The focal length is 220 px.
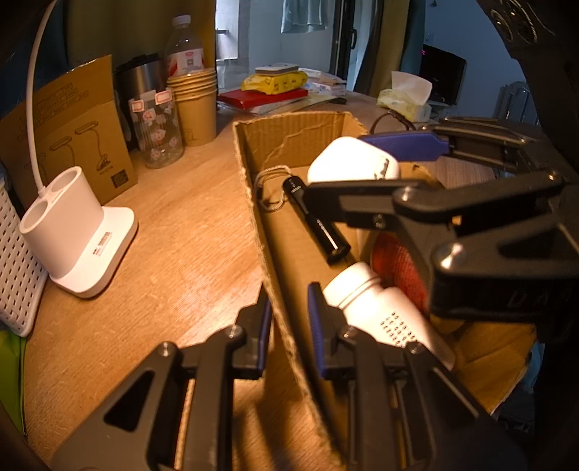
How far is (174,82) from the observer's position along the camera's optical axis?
0.214m

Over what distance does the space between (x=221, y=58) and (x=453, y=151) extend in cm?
247.3

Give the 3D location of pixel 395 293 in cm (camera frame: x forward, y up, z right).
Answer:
(9.5, -2.9, 5.2)

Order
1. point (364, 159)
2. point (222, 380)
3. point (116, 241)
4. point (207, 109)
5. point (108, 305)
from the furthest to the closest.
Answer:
1. point (207, 109)
2. point (116, 241)
3. point (108, 305)
4. point (364, 159)
5. point (222, 380)

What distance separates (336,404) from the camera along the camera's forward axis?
9.6 cm

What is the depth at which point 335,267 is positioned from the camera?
0.160 m

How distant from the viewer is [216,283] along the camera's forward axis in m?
0.150

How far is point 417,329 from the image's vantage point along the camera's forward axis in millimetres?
81

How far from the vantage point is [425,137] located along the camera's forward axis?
0.094 meters

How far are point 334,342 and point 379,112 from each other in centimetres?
54.0

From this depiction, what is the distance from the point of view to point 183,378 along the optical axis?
2.43 inches

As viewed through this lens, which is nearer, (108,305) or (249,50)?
(108,305)

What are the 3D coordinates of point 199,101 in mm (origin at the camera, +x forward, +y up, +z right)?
(246, 180, -121)

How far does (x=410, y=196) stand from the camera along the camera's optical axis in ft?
0.185

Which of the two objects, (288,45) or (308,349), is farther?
(288,45)

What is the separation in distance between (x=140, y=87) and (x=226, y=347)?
369 millimetres

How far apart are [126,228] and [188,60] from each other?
27.7cm

